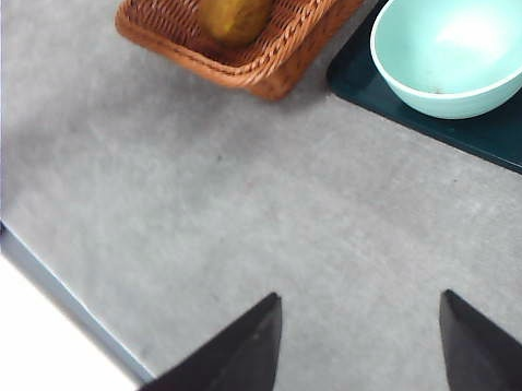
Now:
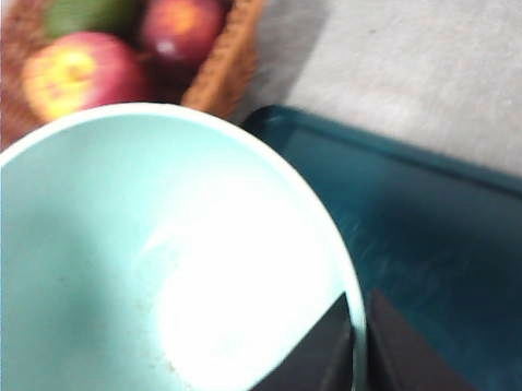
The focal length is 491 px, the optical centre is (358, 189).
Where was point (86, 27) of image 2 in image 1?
out of view
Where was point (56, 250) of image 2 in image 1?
out of view
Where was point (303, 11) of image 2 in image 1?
out of view
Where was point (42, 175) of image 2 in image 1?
out of view
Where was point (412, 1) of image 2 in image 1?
out of view
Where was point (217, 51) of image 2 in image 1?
out of view
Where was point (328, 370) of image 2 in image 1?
on the gripper
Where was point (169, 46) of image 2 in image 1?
out of view
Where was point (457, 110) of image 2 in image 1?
out of view
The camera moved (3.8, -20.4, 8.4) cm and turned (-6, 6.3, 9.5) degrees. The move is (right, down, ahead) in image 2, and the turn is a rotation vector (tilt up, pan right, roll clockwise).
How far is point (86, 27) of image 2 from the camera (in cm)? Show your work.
Same point in image 1: out of view, so can't triangulate
Estimated depth ≈ 32.8 cm
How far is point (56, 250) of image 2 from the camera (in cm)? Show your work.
Same point in image 1: out of view, so can't triangulate
Estimated depth ≈ 14.2 cm
